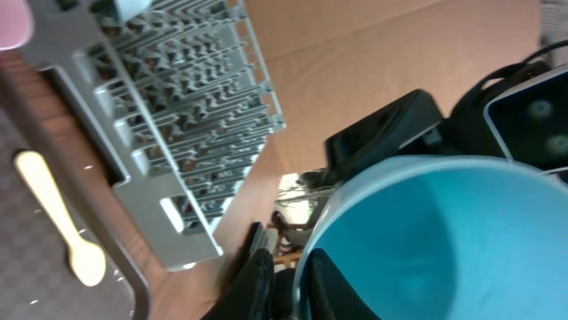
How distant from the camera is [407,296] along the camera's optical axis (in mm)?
123

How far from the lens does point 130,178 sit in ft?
1.173

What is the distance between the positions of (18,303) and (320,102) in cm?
80.4

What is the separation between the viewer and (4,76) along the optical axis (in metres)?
0.285

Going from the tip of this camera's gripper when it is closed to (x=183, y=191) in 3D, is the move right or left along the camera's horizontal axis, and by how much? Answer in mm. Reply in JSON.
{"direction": "left", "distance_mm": 127}

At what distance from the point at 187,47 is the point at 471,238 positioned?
1.888 feet

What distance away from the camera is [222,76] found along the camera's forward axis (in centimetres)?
64.7

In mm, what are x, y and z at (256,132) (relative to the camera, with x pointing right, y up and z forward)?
(-73, 68, 697)

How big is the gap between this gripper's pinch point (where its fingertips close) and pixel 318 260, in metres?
0.018

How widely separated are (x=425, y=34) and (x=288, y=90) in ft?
1.348

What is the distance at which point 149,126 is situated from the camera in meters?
0.325

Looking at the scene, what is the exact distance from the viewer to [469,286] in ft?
0.384

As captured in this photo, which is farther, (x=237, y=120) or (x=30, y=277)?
(x=237, y=120)

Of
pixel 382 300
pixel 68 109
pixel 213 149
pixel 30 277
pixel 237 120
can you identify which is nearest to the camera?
pixel 382 300

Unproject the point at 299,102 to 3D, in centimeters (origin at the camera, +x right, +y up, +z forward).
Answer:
(4.2, 18.4, 92.3)

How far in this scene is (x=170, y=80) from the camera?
503 millimetres

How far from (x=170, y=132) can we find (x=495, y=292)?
0.478 metres

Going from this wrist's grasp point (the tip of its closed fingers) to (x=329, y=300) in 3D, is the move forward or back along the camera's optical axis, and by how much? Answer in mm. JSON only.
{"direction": "back", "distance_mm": 35}

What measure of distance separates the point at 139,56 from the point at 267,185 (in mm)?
516

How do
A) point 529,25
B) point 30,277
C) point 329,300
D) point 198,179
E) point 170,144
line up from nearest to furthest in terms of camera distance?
point 329,300, point 30,277, point 170,144, point 198,179, point 529,25

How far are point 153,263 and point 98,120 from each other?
0.695 feet

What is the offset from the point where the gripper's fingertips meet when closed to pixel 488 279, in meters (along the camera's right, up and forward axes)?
(0.082, -0.014, 0.019)

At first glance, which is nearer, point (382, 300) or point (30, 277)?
point (382, 300)

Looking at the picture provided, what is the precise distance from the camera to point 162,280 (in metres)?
0.419

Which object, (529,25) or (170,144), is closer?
(170,144)

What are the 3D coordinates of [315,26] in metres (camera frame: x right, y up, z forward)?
(0.082, 0.377, 0.809)

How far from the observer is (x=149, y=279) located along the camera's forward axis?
39.6 cm
